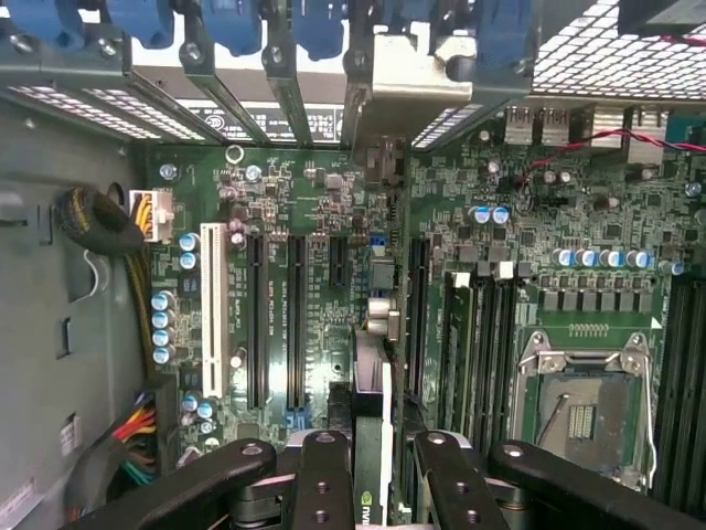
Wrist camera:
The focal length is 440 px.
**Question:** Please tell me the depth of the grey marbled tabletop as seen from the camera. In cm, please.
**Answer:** I can't find the grey marbled tabletop in this picture.

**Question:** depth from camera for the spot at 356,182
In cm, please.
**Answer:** The camera sees the spot at 356,182 at a depth of 21.8 cm.

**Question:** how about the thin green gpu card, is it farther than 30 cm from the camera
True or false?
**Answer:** False

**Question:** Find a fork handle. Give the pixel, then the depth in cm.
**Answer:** I can't spot any fork handle.

